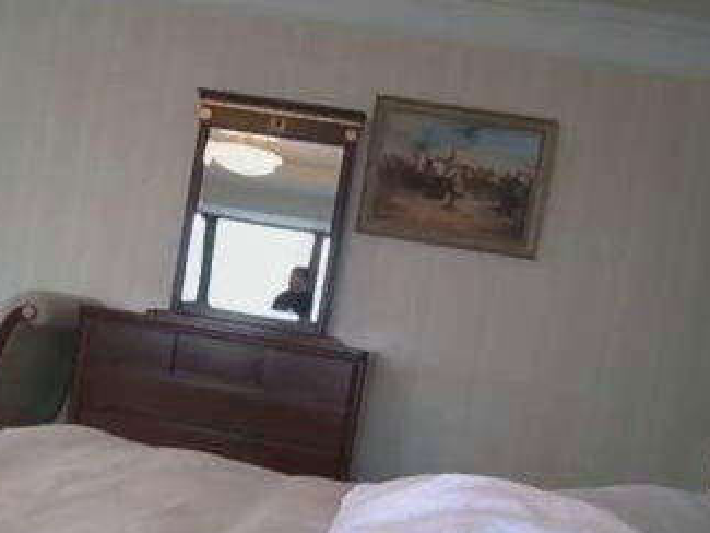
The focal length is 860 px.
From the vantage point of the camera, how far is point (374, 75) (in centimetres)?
384.7

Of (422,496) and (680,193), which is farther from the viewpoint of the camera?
(680,193)

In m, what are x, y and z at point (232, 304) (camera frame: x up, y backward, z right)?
(-0.171, -3.777, -0.531)

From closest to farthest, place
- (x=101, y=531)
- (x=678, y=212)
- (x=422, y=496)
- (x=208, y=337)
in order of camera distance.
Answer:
(x=422, y=496) → (x=101, y=531) → (x=208, y=337) → (x=678, y=212)

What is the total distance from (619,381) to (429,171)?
1.217 metres

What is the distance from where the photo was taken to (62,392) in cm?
350.8

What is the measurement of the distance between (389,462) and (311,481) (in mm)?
2022

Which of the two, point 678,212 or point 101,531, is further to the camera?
point 678,212

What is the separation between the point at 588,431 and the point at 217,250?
1788 mm

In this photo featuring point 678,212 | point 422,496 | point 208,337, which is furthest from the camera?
point 678,212

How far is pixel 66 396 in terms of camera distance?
11.468ft

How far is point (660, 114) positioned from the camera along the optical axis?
3747mm

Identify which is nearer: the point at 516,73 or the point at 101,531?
the point at 101,531

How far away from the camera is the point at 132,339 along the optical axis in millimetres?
3353

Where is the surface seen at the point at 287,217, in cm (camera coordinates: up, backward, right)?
(20.5, -379.3, -29.1)

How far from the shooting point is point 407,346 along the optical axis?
373.3cm

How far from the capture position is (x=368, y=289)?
3767 millimetres

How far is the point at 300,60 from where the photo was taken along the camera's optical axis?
3875 millimetres

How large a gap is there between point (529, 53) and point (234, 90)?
1.279 metres

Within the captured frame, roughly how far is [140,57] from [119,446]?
2.566 metres

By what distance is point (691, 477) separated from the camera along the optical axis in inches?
141.17

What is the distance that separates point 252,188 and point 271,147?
7.73 inches

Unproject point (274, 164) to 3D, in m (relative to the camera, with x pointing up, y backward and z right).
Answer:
(0.429, -3.811, -0.347)
